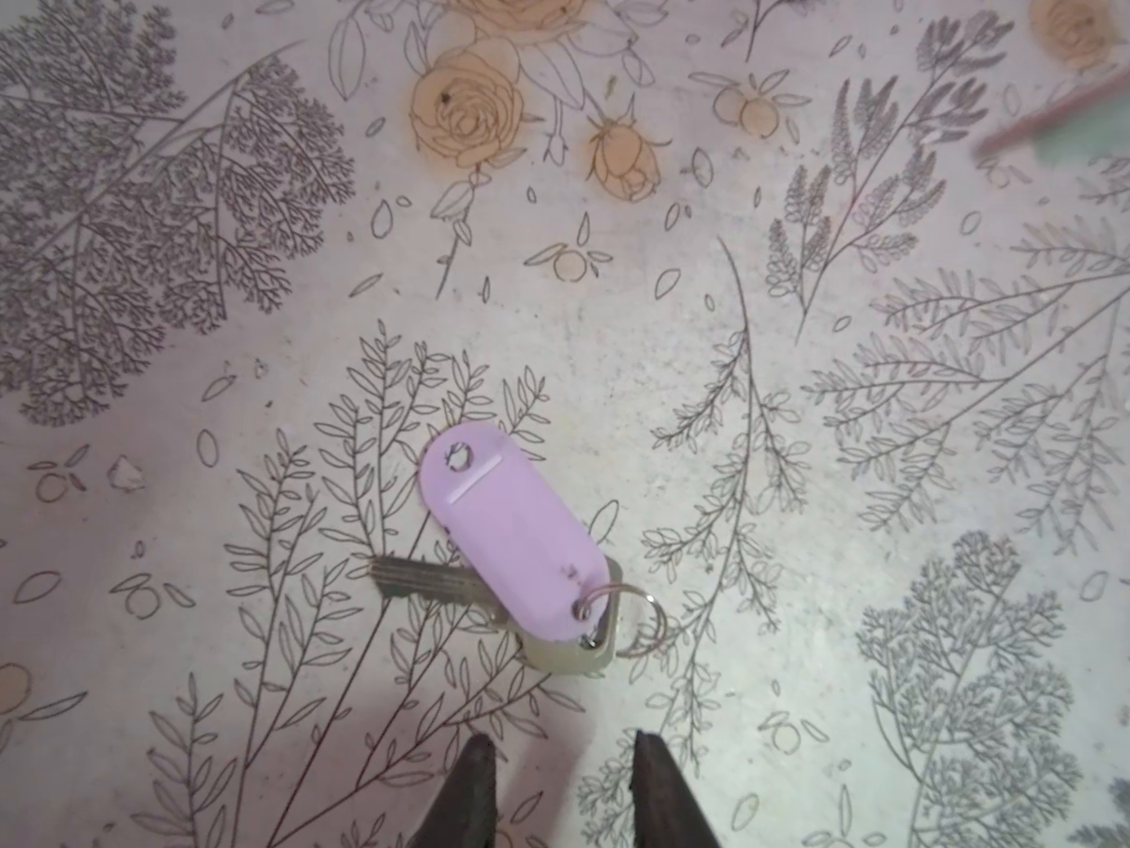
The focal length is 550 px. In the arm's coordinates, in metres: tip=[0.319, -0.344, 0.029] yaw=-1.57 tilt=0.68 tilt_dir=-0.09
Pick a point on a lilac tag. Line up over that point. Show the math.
Lilac tag: at (515, 556)
Where the gripper would land: (555, 736)
Error right in the picture: about -0.009 m
Error up in the picture: about 0.034 m
Picture right, in the arm's axes = (cos(yaw), sin(yaw)) = (cos(-1.57), sin(-1.57)) = (0.001, -1.000)
Picture up, in the arm's axes = (-sin(yaw), cos(yaw)) = (1.000, 0.001)
Move = error right * picture right + error up * picture up = -0.009 * (0.001, -1.000) + 0.034 * (1.000, 0.001) = (0.034, 0.009) m
New position = tip + move = (0.319, -0.344) + (0.034, 0.009) = (0.353, -0.335) m
Length of the move = sqrt(0.034^2 + 0.009^2) = 0.035 m
Lined up before moving (within 0.02 m)? 0.035 >= 0.02, so no
